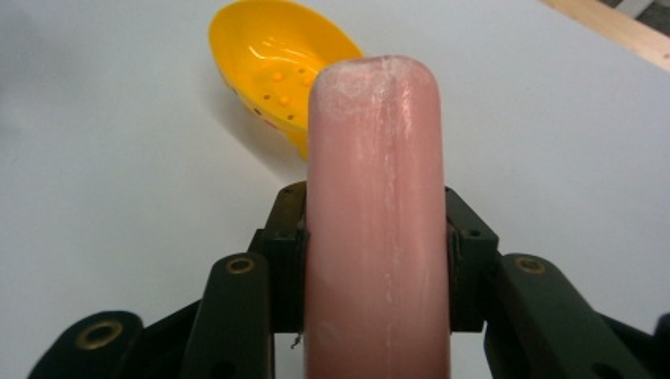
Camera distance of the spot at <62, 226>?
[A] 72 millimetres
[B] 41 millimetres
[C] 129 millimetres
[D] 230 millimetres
D
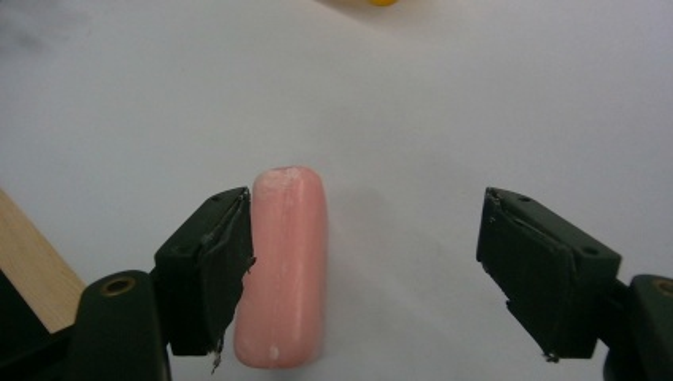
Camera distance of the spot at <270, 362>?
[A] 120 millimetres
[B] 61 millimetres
A
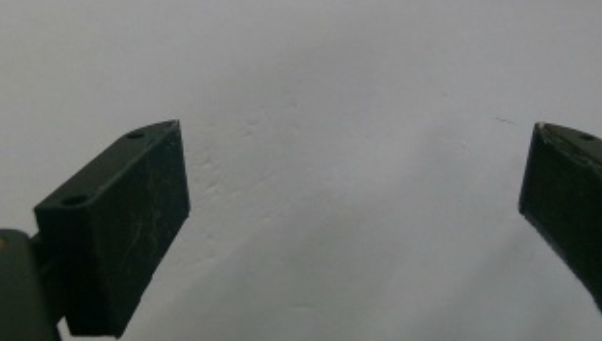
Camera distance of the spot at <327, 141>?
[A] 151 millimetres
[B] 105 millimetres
A
